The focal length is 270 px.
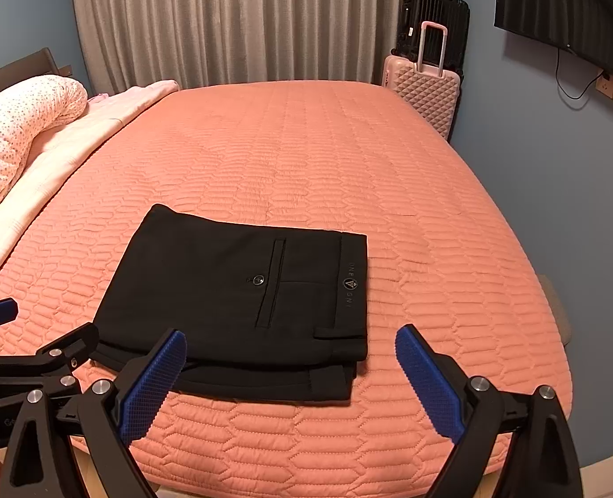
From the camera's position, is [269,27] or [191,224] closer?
[191,224]

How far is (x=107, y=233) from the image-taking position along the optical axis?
445 mm

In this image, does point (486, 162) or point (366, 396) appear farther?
point (486, 162)

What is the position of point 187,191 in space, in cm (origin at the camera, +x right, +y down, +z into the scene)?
(-25.2, -12.3, 54.4)

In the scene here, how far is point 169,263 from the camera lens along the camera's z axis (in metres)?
0.383

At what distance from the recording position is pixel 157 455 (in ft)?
0.687

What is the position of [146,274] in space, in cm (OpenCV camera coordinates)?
(-24.1, 3.8, 36.7)

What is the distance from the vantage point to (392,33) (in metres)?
1.291

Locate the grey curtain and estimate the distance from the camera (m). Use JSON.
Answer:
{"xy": [245, 22], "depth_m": 1.315}

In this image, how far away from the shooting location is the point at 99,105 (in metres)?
1.086

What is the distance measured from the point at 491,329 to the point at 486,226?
0.865 ft

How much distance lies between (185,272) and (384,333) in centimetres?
28.9

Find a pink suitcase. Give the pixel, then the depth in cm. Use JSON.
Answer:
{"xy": [423, 90], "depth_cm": 130.2}

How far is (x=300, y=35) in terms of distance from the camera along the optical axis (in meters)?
1.433

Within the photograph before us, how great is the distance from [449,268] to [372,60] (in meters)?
1.627

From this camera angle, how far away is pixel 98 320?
30.3 centimetres

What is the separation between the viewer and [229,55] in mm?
1456

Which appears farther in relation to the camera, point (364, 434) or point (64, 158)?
point (64, 158)

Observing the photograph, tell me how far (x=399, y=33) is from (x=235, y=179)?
148.9cm
